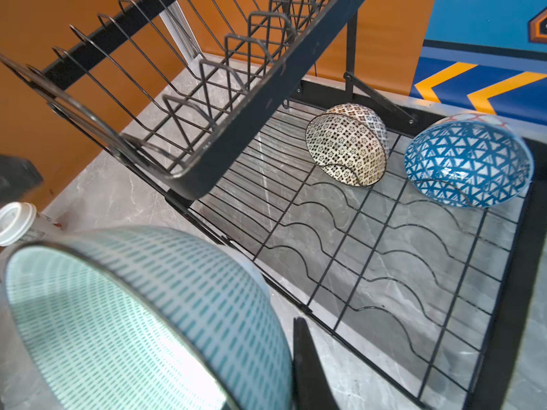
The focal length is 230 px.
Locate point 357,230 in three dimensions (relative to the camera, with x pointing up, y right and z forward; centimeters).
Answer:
(-3.3, 11.6, 31.4)

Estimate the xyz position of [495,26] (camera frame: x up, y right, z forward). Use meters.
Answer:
(0.218, 0.291, 0.280)

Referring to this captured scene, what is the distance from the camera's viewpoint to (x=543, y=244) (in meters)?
0.195

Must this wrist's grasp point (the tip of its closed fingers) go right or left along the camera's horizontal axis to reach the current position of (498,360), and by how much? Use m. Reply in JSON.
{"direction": "right", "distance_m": 0.186}

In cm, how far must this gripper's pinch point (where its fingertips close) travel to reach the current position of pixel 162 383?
7.4

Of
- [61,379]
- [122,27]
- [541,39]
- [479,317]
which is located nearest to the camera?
[61,379]

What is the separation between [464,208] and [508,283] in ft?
0.301

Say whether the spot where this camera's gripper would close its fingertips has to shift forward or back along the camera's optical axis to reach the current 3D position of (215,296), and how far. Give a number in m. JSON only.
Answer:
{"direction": "back", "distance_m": 0.036}

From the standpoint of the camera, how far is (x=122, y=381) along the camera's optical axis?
0.118m

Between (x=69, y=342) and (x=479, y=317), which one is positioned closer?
(x=69, y=342)

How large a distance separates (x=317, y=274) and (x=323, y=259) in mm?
21

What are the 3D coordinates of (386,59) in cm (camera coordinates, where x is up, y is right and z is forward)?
(24.2, 20.2, 39.3)

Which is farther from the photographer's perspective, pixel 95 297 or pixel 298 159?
pixel 298 159

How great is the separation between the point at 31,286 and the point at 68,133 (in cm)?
61.2

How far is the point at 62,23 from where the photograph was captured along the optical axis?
18.47 inches

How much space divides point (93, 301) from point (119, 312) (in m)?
0.014

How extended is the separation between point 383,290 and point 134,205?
0.451 meters

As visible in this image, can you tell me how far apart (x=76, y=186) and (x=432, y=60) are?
2.417 ft

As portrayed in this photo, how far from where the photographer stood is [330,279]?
0.298 m

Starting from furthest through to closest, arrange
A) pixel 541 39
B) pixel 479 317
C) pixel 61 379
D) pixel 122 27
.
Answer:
pixel 541 39 > pixel 479 317 > pixel 122 27 > pixel 61 379

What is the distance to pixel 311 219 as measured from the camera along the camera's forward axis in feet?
1.117

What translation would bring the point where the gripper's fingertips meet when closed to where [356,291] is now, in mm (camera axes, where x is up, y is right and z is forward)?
(-53, 99, 189)

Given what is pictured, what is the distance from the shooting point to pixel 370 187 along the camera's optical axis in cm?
31.5

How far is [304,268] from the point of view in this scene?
31.3 centimetres

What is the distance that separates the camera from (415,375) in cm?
23.7

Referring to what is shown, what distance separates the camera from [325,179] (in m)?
0.363

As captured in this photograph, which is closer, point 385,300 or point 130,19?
point 130,19
